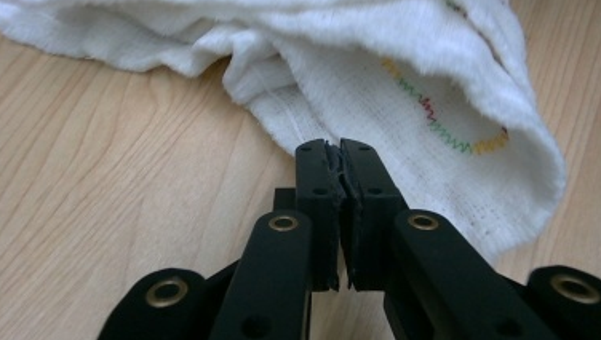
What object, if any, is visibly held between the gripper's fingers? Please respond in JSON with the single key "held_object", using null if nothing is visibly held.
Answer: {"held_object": null}
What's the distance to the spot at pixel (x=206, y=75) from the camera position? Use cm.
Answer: 13.1 centimetres
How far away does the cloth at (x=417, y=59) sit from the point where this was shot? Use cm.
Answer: 8.6 centimetres
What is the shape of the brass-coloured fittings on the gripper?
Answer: The brass-coloured fittings are round.
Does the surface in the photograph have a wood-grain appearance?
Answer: Yes, the surface has a light wood-grain appearance.
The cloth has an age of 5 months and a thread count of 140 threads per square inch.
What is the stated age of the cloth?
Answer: The stated age of the cloth is 5 months.
